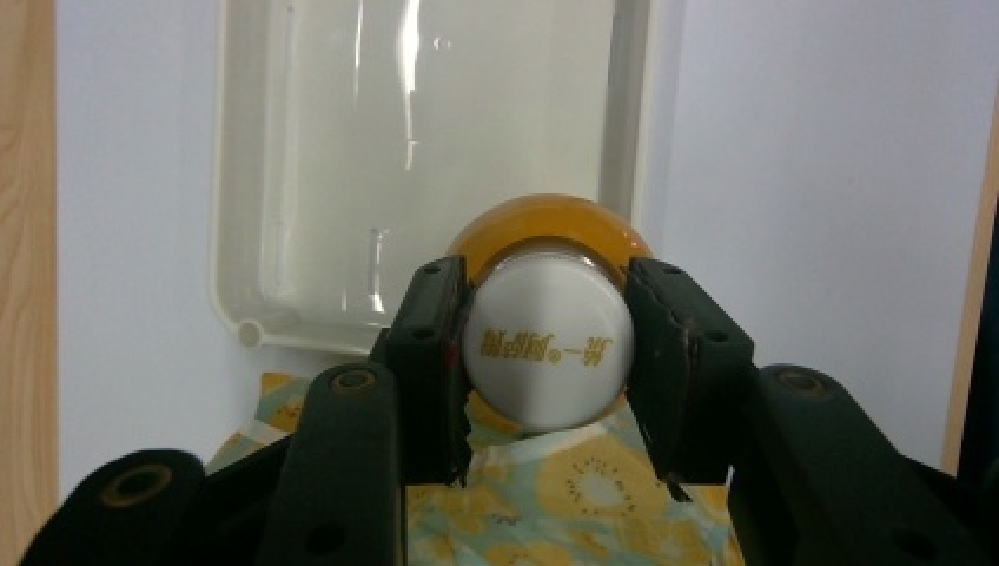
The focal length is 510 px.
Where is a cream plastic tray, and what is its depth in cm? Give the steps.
Location: (413, 112)
Edge pixels: (217, 178), (632, 178)
Span in pixels = 632 - 217 = 415 px
Physical span ≈ 20.8 cm
Distance = focal length × physical span / span in pixels = 510 × 20.8 / 415 = 25.6 cm
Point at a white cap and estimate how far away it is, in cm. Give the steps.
Location: (550, 333)
Edge pixels: (547, 253), (547, 430)
Span in pixels = 430 - 253 = 177 px
Physical span ≈ 3.3 cm
Distance = focal length × physical span / span in pixels = 510 × 3.3 / 177 = 9.5 cm
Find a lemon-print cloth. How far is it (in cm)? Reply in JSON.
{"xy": [564, 501], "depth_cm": 19.5}
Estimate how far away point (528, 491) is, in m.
0.195
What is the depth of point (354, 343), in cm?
26.6
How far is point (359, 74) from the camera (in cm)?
27.1
